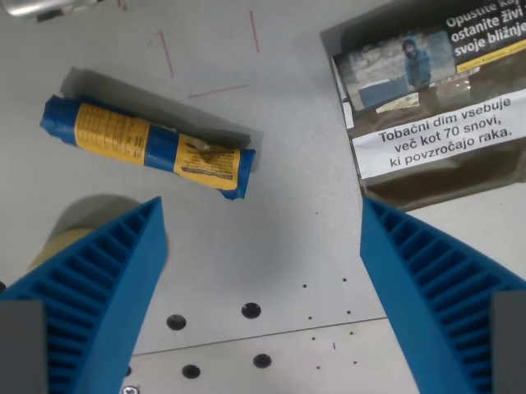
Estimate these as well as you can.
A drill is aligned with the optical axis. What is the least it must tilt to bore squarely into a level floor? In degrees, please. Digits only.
25

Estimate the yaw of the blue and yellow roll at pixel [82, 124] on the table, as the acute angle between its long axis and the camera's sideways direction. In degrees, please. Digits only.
18

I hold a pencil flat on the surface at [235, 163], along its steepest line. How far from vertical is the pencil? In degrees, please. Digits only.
58

